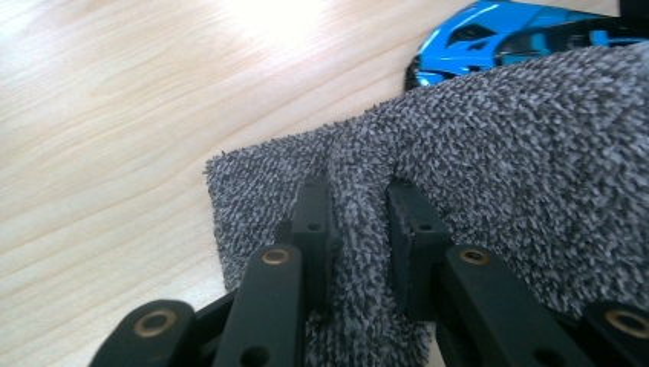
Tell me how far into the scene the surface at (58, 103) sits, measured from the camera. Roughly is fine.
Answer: 159 mm.
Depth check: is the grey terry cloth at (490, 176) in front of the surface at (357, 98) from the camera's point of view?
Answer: Yes.
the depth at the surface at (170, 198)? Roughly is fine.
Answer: 138 mm.
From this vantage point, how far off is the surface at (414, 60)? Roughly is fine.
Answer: 143 mm.
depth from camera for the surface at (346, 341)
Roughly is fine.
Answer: 68 mm.
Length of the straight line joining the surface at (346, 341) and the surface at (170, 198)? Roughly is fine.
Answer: 101 mm.
